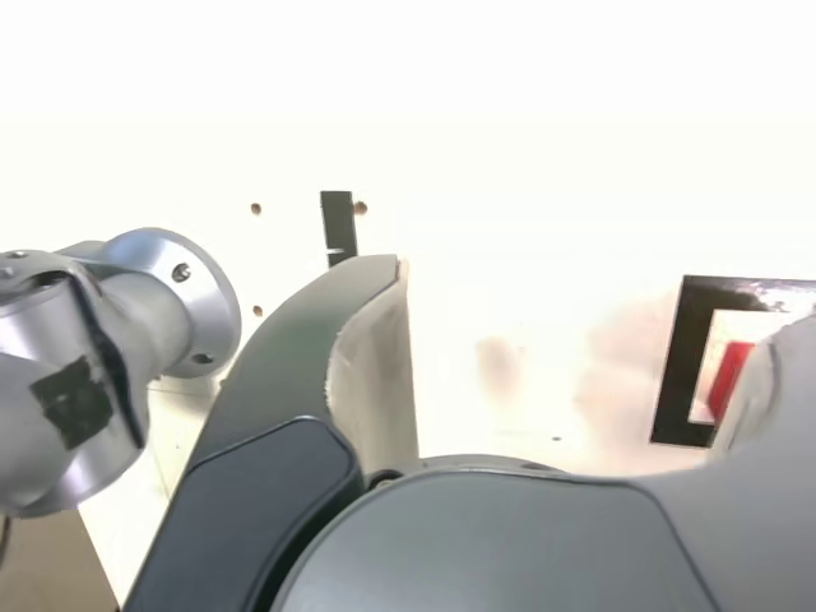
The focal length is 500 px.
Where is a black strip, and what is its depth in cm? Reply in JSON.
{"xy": [335, 203], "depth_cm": 27.8}
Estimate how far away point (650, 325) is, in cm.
26.4
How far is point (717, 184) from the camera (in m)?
0.229
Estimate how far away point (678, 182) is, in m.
0.233
